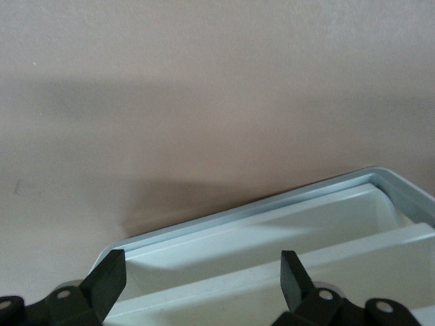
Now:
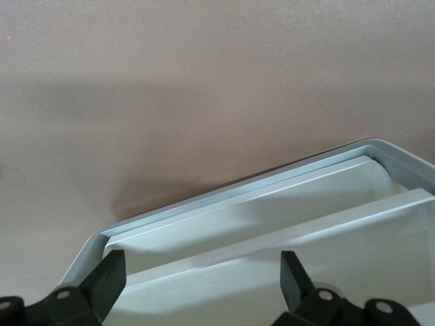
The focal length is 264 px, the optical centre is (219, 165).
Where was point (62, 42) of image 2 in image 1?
[85, 69]
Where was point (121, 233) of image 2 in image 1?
[131, 250]
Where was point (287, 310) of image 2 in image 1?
on the gripper
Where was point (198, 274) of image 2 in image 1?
[211, 298]
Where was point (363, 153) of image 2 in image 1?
[368, 181]
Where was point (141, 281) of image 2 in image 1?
[153, 303]
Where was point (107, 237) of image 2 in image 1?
hidden
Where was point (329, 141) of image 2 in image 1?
[336, 168]
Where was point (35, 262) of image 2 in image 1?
[43, 274]
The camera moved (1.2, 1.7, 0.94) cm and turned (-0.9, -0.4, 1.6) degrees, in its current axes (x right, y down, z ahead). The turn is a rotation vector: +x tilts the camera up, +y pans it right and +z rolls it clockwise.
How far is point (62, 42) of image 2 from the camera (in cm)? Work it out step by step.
Match in image 1: (85, 69)
Lens distortion: small
With the camera's turn undone = (85, 69) rotated by (0.9, 0.4, -1.6) degrees = (84, 68)
Disparity in y = 68 - 42 = 26 px
Pixels from centre = 68 - 165 = -97 px
Depth = (focal length * move down - pixels from centre * move ahead) / disparity = (264 * 1.7 - (-97) * 0.94) / 26 = (448.8 - (-91.18)) / 26 = 539.98 / 26 = 20.8 cm
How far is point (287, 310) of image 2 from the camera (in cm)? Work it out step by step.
Match in image 1: it moves with the camera, so can't triangulate
Depth ≈ 19.0 cm
